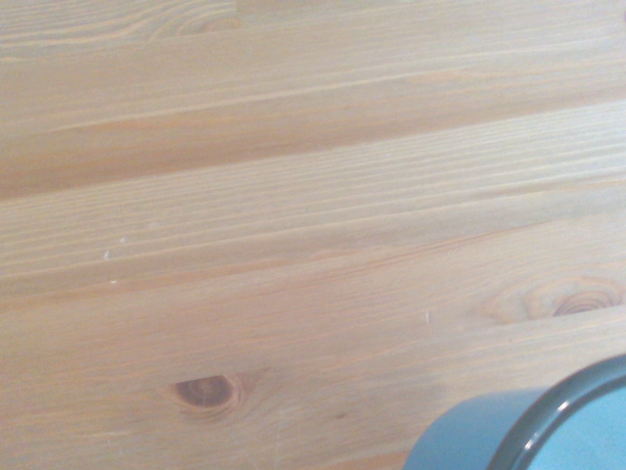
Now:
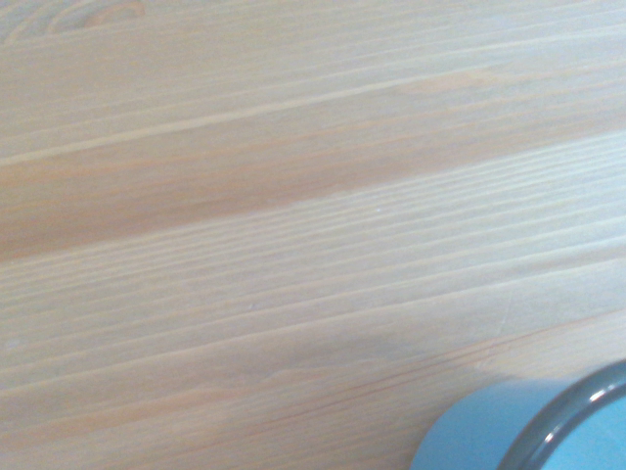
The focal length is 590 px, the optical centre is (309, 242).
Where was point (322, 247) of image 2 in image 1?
[351, 176]
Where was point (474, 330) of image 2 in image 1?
[448, 231]
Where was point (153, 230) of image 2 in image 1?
[243, 161]
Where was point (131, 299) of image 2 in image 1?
[228, 202]
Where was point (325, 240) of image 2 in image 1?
[353, 172]
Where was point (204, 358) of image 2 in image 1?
[274, 240]
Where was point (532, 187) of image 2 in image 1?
[490, 144]
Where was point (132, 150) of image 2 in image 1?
[231, 111]
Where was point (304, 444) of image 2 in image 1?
[336, 294]
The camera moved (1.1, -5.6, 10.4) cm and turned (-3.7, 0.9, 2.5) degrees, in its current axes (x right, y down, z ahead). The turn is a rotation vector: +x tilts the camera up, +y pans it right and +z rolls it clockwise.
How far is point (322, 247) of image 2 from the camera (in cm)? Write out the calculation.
Same point in image 1: (351, 176)
Lens distortion: small
Corrected for the turn = (351, 176) rotated by (3.7, -0.9, -2.5) degrees = (338, 136)
Shift in y = 136 - 247 = -111 px
Pixels from centre = 136 - 242 = -106 px
Depth = (focal length * move down - pixels from centre * move ahead) / shift = (590 * (-5.6) - (-106) * 10.4) / (-111) = (-3304 - (-1102.4)) / (-111) = -2201.6 / (-111) = 19.8 cm
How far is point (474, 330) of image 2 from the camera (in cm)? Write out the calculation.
Same point in image 1: (448, 231)
Lens distortion: small
Corrected for the turn = (448, 231) rotated by (3.7, -0.9, -2.5) degrees = (437, 187)
Shift in y = 187 - 330 = -143 px
Pixels from centre = 187 - 242 = -55 px
Depth = (focal length * move down - pixels from centre * move ahead) / shift = (590 * (-5.6) - (-55) * 10.4) / (-143) = (-3304 - (-572)) / (-143) = -2732 / (-143) = 19.1 cm
